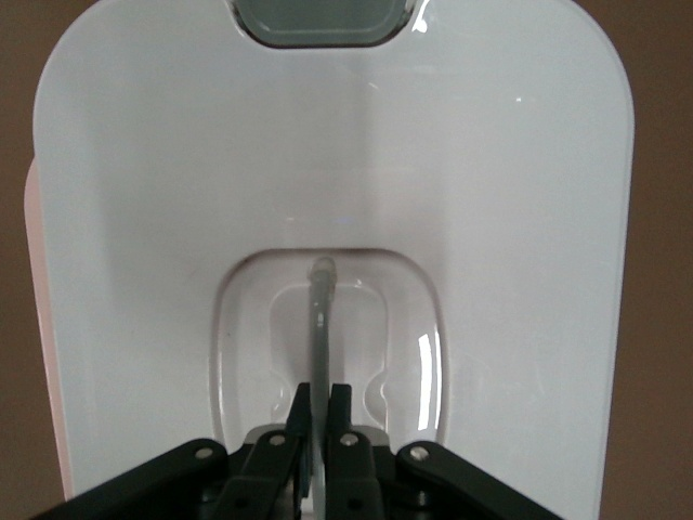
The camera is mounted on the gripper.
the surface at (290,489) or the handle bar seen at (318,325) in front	The surface at (290,489)
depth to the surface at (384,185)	6.0 inches
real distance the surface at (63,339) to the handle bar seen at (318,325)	3.9 inches
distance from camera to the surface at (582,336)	6.3 inches
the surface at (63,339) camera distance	6.3 inches
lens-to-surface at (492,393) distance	6.5 inches
